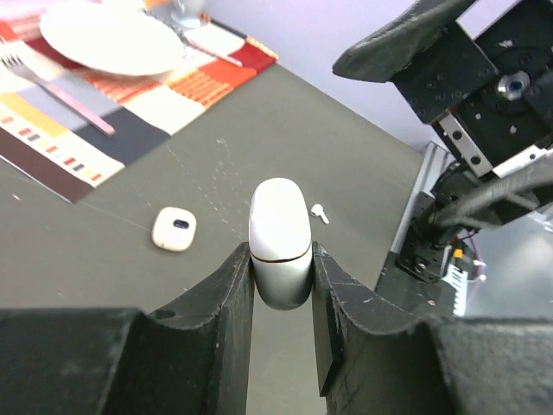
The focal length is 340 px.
Now determine: the spot at 391,54 or the spot at 122,129, which is farther from the camera?
spot at 122,129
The spot at 462,86 is how far from the camera, in centimetres? Leave out the unit.
20.3
Which is more close to camera, the spot at 377,88 or the spot at 94,280?
spot at 94,280
quick q: the spot at 413,194 under 30 cm from the cam?
No
Find the depth of the spot at 371,284. In centimetres, please. Leave out the unit.
46.0
